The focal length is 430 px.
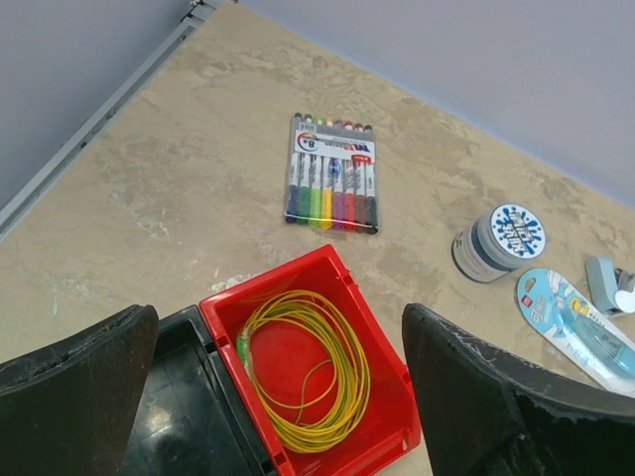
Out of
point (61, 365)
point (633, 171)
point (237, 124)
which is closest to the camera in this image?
point (61, 365)

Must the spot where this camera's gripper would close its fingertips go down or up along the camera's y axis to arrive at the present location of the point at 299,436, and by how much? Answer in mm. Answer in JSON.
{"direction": "down", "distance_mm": 130}

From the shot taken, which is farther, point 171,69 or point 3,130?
point 171,69

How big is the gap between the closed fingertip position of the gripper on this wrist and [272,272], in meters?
0.192

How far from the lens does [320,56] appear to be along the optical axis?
55.7 cm

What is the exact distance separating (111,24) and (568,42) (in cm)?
48.1

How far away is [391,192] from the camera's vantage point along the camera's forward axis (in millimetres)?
492

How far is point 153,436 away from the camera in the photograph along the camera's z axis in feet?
1.106

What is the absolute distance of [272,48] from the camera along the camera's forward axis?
542mm

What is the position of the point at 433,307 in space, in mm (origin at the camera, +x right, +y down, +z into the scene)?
(119, 73, 446)

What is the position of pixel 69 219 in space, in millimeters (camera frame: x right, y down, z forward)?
(-236, -17, 394)

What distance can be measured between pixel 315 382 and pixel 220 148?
26.4 centimetres

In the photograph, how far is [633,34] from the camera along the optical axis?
41.7cm

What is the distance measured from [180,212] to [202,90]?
0.160 meters

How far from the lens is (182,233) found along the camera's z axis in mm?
415

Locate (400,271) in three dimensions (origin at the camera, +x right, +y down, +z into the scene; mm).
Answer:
(87, 35, 455)

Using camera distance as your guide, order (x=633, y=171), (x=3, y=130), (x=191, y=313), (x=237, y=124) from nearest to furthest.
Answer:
(x=191, y=313) < (x=3, y=130) < (x=237, y=124) < (x=633, y=171)

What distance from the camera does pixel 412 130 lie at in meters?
0.539

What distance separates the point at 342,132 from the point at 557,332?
32.2 centimetres

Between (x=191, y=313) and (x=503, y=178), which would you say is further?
(x=503, y=178)

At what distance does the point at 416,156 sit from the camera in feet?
1.715

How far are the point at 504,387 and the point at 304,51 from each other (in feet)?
1.795

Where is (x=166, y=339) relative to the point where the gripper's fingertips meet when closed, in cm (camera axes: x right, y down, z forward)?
(-10.3, 5.2, 17.5)

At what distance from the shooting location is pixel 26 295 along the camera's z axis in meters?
0.359

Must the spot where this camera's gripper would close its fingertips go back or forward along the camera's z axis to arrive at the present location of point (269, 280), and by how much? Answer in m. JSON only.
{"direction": "forward", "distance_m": 0.189}

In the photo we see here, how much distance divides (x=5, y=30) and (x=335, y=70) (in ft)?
1.164

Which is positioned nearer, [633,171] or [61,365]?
[61,365]
